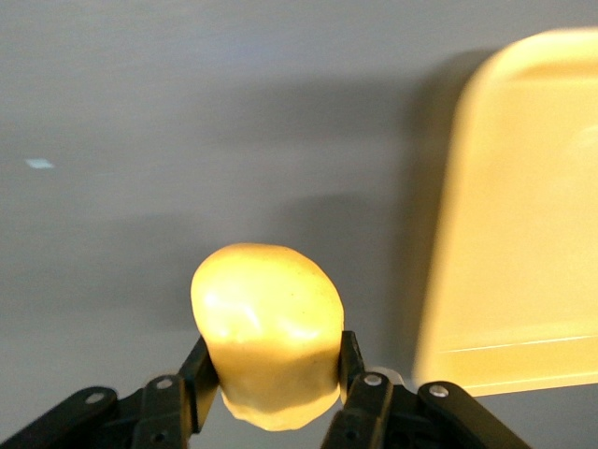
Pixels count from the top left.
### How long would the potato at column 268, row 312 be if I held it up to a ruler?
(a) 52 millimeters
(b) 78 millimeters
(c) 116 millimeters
(b) 78 millimeters

